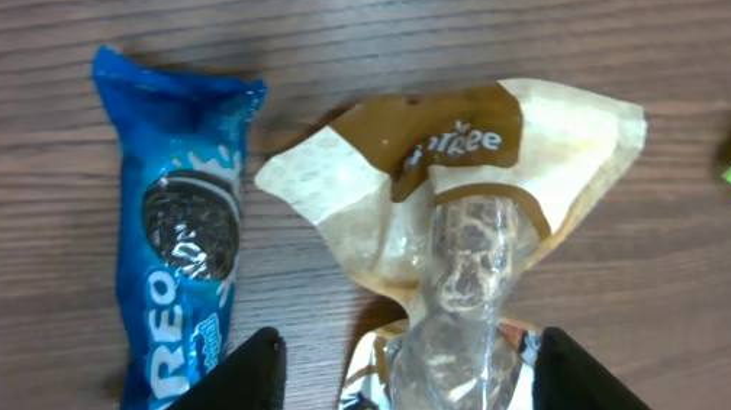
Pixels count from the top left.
[request] depth from camera for the surface at (609, 325)
[reply] Approximately 27.4 centimeters.
[request] depth from camera for the surface at (444, 158)
[reply] Approximately 18.4 centimeters.
[request] depth from camera for the surface at (415, 309)
[reply] Approximately 19.3 centimeters.
[request] depth from camera for the surface at (495, 186)
[reply] Approximately 17.1 centimeters.
[request] depth from camera for the surface at (84, 280)
[reply] Approximately 22.3 centimeters.
[request] depth from camera for the surface at (163, 222)
[reply] Approximately 18.1 centimeters.
[request] how far the surface at (163, 222) from the surface at (444, 158)
[reply] Approximately 10.9 centimeters.
[request] Can you measure the surface at (84, 280) to the surface at (609, 325)?
[reply] Approximately 28.0 centimeters.
